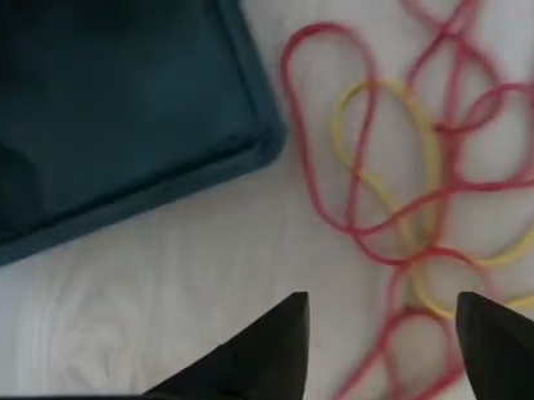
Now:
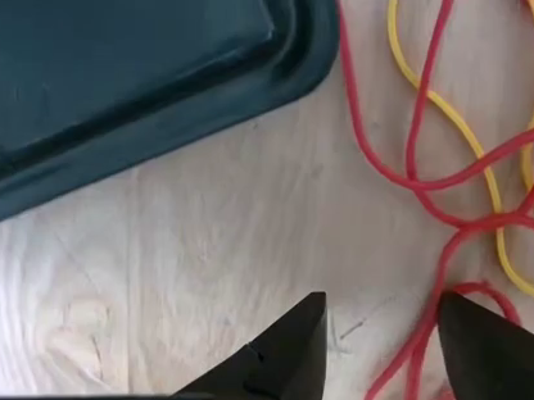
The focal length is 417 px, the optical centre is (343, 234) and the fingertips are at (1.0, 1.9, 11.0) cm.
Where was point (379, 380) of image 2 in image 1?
[342, 389]
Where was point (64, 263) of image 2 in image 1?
[92, 292]
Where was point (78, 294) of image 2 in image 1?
[99, 319]
